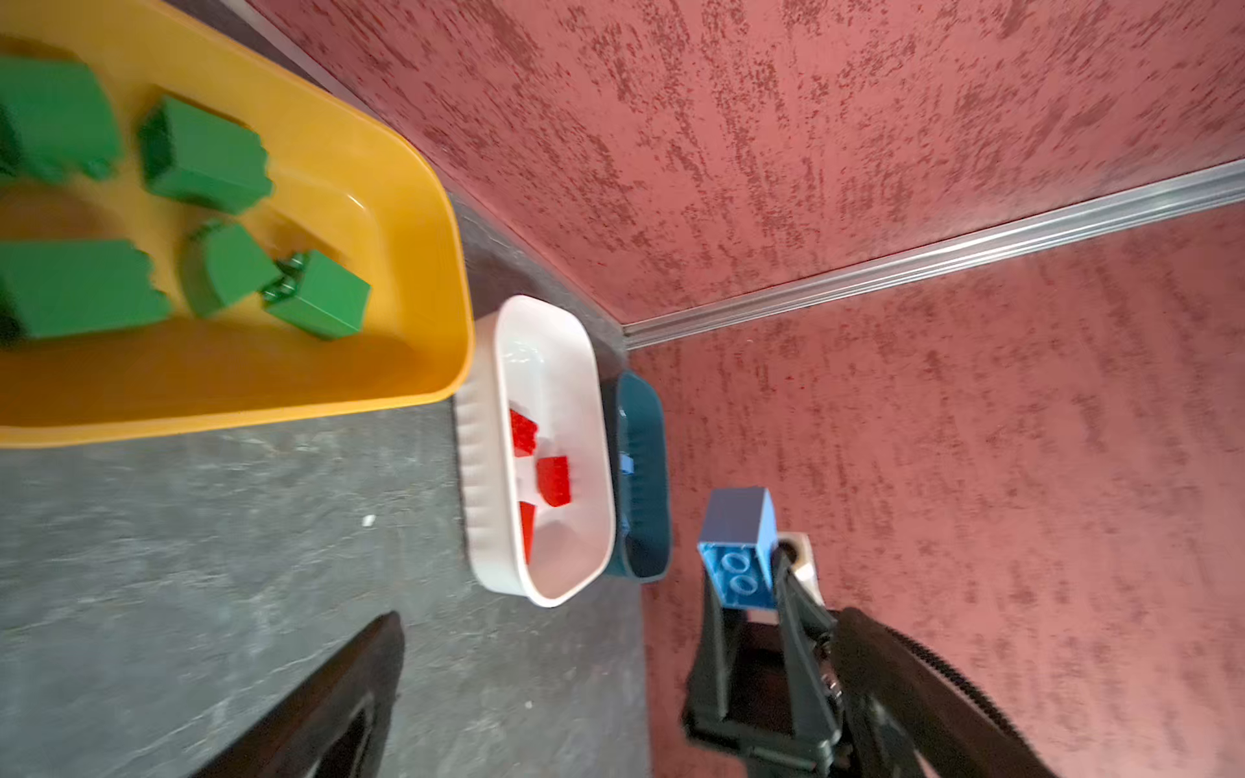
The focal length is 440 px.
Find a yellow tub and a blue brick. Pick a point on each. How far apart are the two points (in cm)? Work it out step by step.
Yellow tub: pixel (188, 374), depth ≈ 21.6 cm
Blue brick: pixel (741, 528), depth ≈ 22.4 cm
Gap in the image plane ≈ 28.5 cm
Depth gap = 22.4 - 21.6 = 0.8 cm
Straight-line distance = sqrt(gap in the image plane^2 + depth gap^2) = sqrt(28.5^2 + 0.8^2) = 28.5 cm
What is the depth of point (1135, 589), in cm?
49.3
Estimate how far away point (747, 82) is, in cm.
36.1
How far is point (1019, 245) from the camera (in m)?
0.596
